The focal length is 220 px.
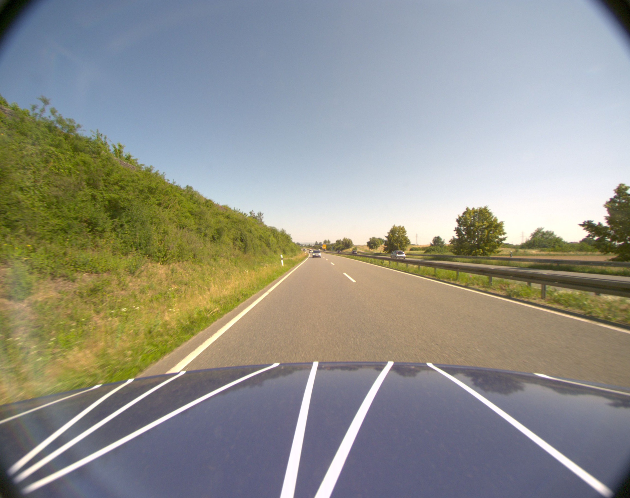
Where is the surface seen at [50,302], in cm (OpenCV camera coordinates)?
(-592, 113, 494)

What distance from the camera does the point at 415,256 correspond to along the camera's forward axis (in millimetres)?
38526

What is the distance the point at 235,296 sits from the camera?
7318 mm

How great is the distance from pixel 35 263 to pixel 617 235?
95.3 feet

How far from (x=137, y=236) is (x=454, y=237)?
35.6m

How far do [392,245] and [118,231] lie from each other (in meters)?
56.9

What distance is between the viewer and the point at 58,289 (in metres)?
5.55

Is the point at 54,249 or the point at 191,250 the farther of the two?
the point at 191,250

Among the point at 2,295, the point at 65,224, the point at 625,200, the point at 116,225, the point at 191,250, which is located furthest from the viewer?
the point at 625,200

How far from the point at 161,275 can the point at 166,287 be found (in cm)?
84

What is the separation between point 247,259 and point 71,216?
533 inches

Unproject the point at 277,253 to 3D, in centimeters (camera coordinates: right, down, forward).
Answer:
(-645, 34, 3716)

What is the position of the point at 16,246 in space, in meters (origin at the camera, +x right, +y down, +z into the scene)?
(-7.64, -0.13, 5.65)

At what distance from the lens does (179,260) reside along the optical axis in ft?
35.7

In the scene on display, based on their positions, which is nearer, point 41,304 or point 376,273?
point 41,304

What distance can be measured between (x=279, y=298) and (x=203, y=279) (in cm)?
531

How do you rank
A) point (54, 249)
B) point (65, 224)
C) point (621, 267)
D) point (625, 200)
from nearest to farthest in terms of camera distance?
1. point (54, 249)
2. point (65, 224)
3. point (621, 267)
4. point (625, 200)

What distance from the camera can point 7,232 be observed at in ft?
17.9

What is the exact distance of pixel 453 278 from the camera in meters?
10.8

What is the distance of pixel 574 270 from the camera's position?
14615 millimetres

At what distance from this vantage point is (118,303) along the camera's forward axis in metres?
6.24

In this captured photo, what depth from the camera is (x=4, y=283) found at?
4.84 metres

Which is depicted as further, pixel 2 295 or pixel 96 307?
pixel 96 307
